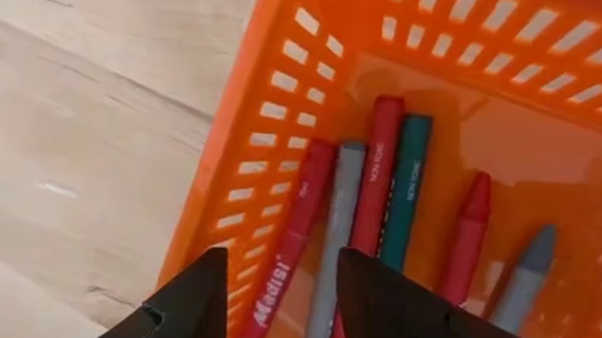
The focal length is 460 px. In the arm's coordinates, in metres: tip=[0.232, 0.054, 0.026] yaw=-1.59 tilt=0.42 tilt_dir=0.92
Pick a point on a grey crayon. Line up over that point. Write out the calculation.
Grey crayon: at (353, 149)
Where the gripper would land: (318, 234)
Error right in the picture ≈ 0.009 m
Error up in the picture ≈ 0.027 m
Picture right, in the arm's axes = (cos(yaw), sin(yaw)) = (cos(-1.59), sin(-1.59)) = (-0.019, -1.000)
Picture up, in the arm's axes = (-sin(yaw), cos(yaw)) = (1.000, -0.019)
Move = error right × picture right + error up × picture up = 0.009 × (-0.019, -1.000) + 0.027 × (1.000, -0.019) = (0.027, -0.010) m
Goal = tip + move = (0.232, 0.054) + (0.027, -0.010) = (0.259, 0.044) m
Distance to move = √(0.027² + (-0.010)²) = 0.029 m
Lined up before moving (within 0.02 m)? 0.029 ≥ 0.02, so no
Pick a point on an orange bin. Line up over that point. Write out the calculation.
Orange bin: at (568, 16)
Where the gripper would land: (318, 234)
Error right in the picture ≈ 0.052 m
Error up in the picture ≈ 0.053 m
Picture right, in the arm's axes = (cos(yaw), sin(yaw)) = (cos(-1.59), sin(-1.59)) = (-0.019, -1.000)
Picture up, in the arm's axes = (-sin(yaw), cos(yaw)) = (1.000, -0.019)
Move = error right × picture right + error up × picture up = 0.052 × (-0.019, -1.000) + 0.053 × (1.000, -0.019) = (0.052, -0.053) m
Goal = tip + move = (0.232, 0.054) + (0.052, -0.053) = (0.284, 0.001) m
Distance to move = √(0.052² + (-0.053)²) = 0.074 m
Lined up before moving (within 0.02 m)? 0.074 ≥ 0.02, so no
